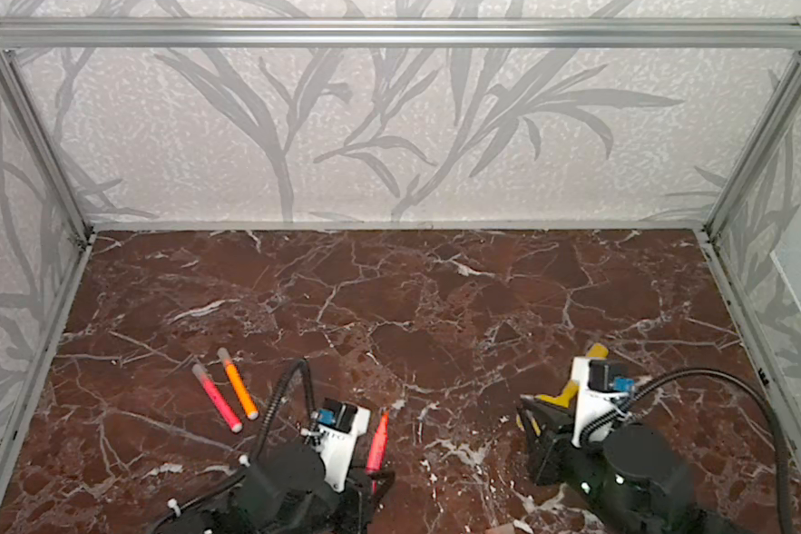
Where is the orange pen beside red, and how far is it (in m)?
(225, 356), 1.053 m
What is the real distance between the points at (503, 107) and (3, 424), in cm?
94.0
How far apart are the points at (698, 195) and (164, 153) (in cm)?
96.6
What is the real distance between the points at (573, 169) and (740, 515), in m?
0.613
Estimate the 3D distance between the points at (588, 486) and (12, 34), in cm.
96.5
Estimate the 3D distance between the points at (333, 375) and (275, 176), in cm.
38.7
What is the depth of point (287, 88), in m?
1.061
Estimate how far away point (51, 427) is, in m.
0.980
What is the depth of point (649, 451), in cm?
58.7
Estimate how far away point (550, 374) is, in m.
1.044
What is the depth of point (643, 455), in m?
0.584
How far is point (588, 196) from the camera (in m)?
1.248
